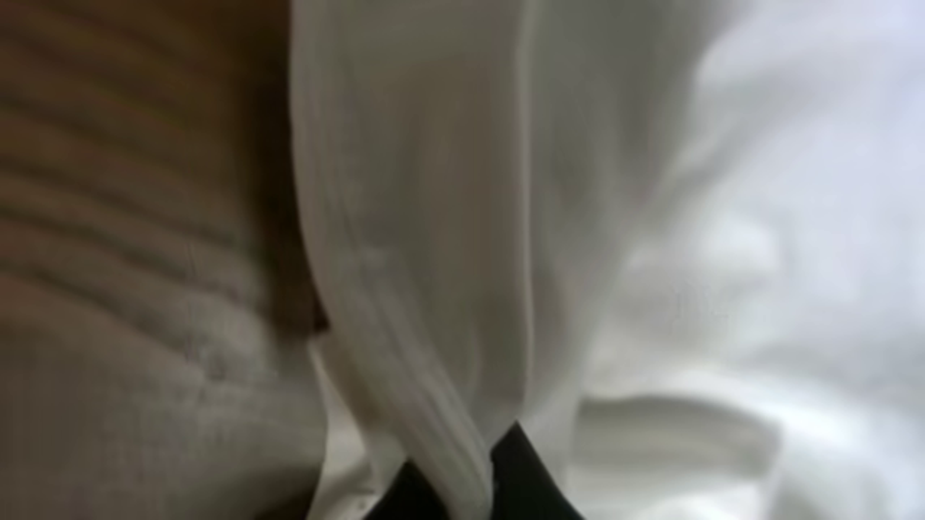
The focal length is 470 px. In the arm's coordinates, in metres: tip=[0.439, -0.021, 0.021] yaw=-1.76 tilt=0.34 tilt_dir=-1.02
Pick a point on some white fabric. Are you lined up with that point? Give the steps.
White fabric: pixel (612, 178)
Where the gripper would land: (433, 362)
Offset right in the image ≈ 0.049 m
Offset up in the image ≈ 0.048 m
Image right, in the arm's axes = (cos(yaw), sin(yaw)) = (cos(-1.76), sin(-1.76)) = (-0.188, -0.982)
Image up, in the arm's axes = (-sin(yaw), cos(yaw)) = (0.982, -0.188)
Move = offset right × image right + offset up × image up = 0.049 × (-0.188, -0.982) + 0.048 × (0.982, -0.188) = (0.038, -0.057) m
Target = tip + move = (0.439, -0.021) + (0.038, -0.057) = (0.477, -0.078) m
Length of the move = √(0.038² + (-0.057)²) = 0.069 m
Lined up (within 0.02 m)? 0.069 ≥ 0.02, so no
